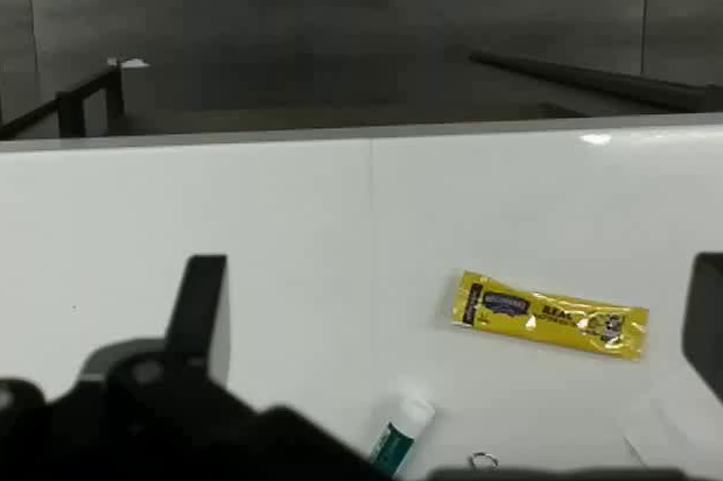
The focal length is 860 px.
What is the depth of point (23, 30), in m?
1.306
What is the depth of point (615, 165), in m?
0.445
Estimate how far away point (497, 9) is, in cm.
131.4
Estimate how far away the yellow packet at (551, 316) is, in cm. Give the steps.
Actual size: about 10.6 cm
Endpoints: (453, 296), (645, 337)
Size in pixels = sqrt((645 - 453)^2 + (337 - 296)^2) = 196 px
Distance = focal length * actual size / size in pixels = 860 * 10.6 / 196 = 46.5 cm
